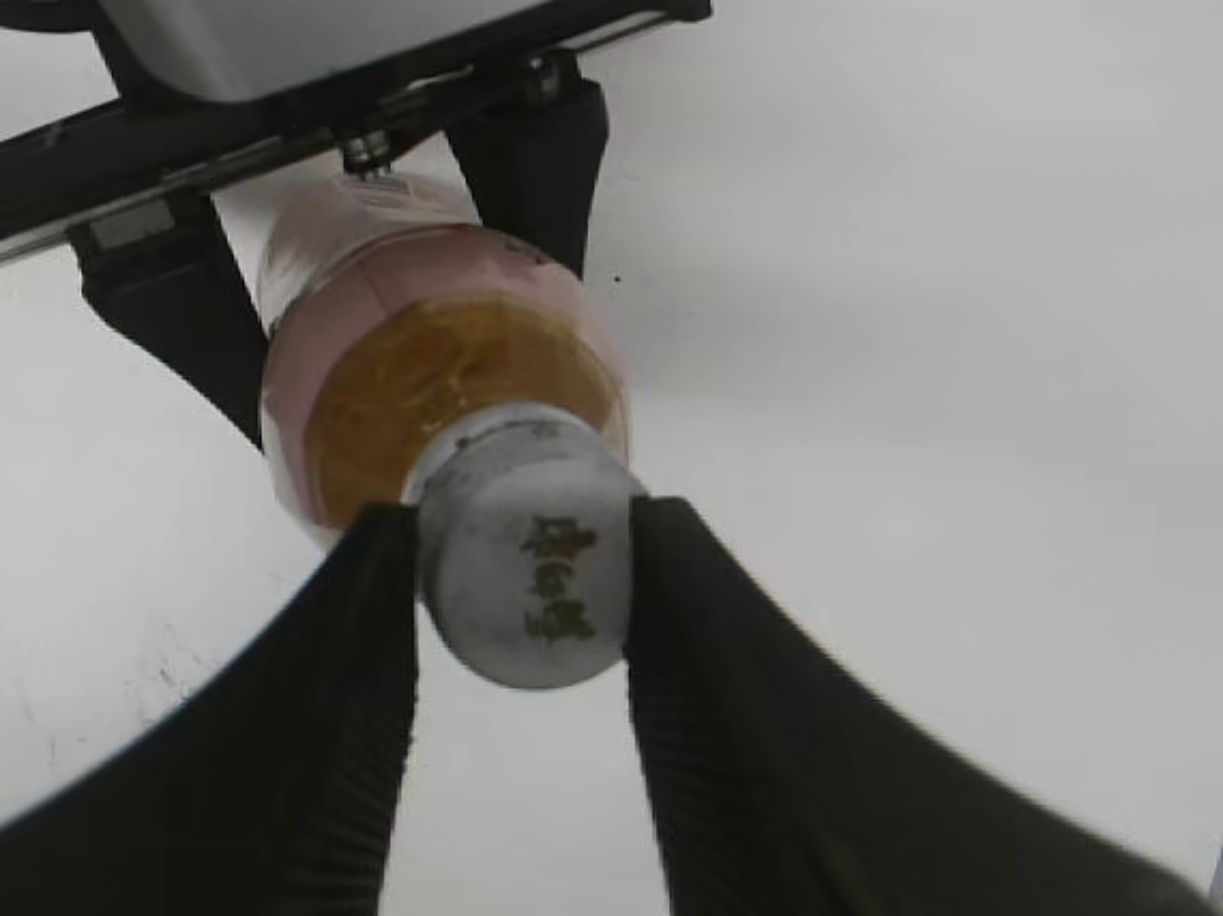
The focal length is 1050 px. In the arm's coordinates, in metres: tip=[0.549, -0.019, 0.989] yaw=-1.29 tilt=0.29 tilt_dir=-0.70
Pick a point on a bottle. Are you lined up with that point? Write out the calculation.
Bottle: pixel (453, 370)
Going straight down, the gripper lands at: (532, 583)
Gap right in the picture ≈ -0.003 m
Gap up in the picture ≈ 0.019 m
Picture right, in the arm's axes = (cos(yaw), sin(yaw)) = (cos(-1.29), sin(-1.29)) = (0.277, -0.961)
Picture up, in the arm's axes = (-sin(yaw), cos(yaw)) = (0.961, 0.277)
Move = gap right · picture right + gap up · picture up = -0.003 · (0.277, -0.961) + 0.019 · (0.961, 0.277) = (0.017, 0.008) m
Goal = tip + move = (0.549, -0.019) + (0.017, 0.008) = (0.566, -0.011) m
Distance to move = √(0.017² + 0.008²) = 0.019 m
Lined up (within 0.02 m)? 0.019 < 0.02, so yes
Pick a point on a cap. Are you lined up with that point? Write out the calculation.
Cap: pixel (533, 573)
Going straight down, the gripper lands at: (532, 583)
Gap right in the picture ≈ -0.002 m
Gap up in the picture ≈ 0.006 m
Picture right, in the arm's axes = (cos(yaw), sin(yaw)) = (cos(-1.29), sin(-1.29)) = (0.277, -0.961)
Picture up, in the arm's axes = (-sin(yaw), cos(yaw)) = (0.961, 0.277)
Move = gap right · picture right + gap up · picture up = -0.002 · (0.277, -0.961) + 0.006 · (0.961, 0.277) = (0.005, 0.004) m
Goal = tip + move = (0.549, -0.019) + (0.005, 0.004) = (0.554, -0.015) m
Distance to move = √(0.005² + 0.004²) = 0.006 m
Lined up (within 0.02 m)? 0.006 < 0.02, so yes
